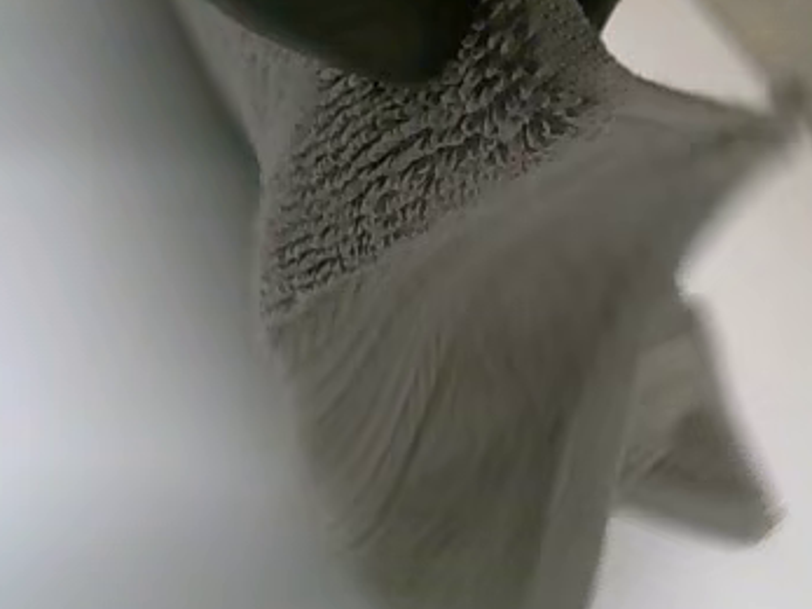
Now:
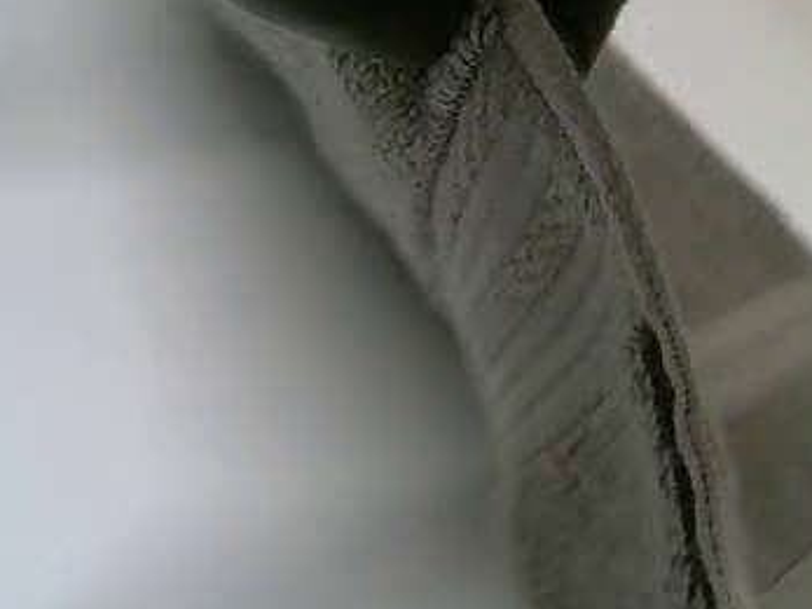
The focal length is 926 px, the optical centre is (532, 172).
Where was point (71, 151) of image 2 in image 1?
out of view
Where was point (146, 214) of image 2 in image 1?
out of view
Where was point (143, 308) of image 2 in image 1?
out of view
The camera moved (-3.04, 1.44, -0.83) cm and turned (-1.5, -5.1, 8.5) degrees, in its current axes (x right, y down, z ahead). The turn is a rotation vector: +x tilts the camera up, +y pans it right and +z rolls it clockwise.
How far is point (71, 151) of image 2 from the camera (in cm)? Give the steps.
Match in image 1: out of view, so can't triangulate
Estimated depth ≈ 30.4 cm
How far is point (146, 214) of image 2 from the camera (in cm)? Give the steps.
Match in image 1: out of view, so can't triangulate
Estimated depth ≈ 29.6 cm
